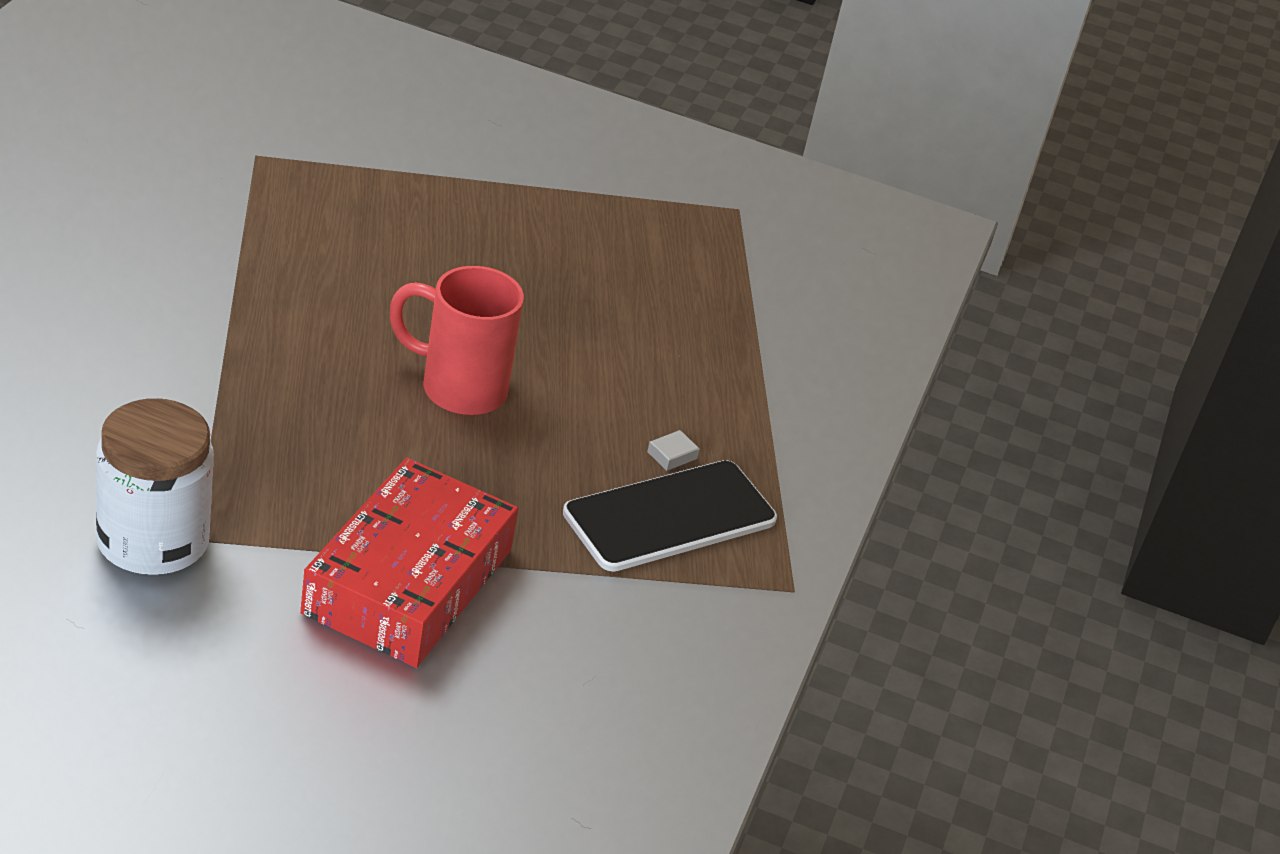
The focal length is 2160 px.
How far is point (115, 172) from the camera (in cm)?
184.4
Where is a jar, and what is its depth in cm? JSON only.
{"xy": [154, 486], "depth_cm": 143.5}
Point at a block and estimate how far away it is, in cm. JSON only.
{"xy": [673, 450], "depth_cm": 166.6}
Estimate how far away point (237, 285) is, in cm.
175.2
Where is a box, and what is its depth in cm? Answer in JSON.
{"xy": [408, 561], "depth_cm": 148.0}
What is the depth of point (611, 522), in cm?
159.8
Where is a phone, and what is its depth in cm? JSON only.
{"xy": [668, 515], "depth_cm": 161.5}
